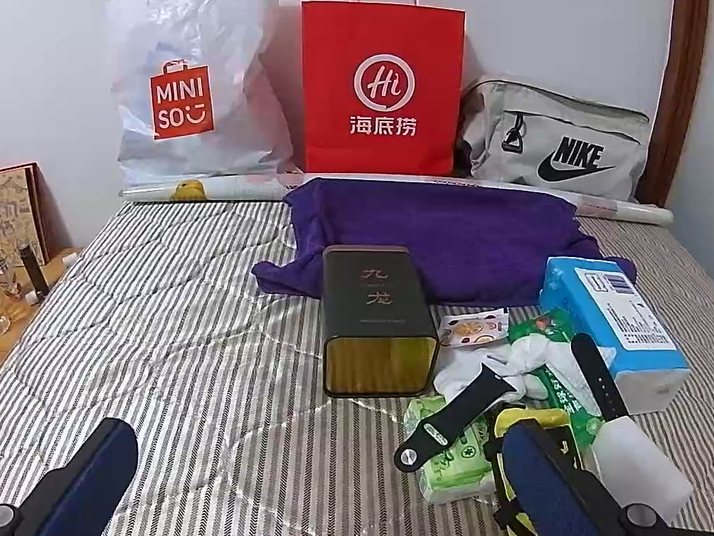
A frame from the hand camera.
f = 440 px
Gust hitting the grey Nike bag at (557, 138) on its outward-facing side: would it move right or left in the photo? Left.
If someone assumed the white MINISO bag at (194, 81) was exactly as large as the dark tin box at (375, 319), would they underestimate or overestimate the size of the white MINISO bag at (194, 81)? Underestimate.
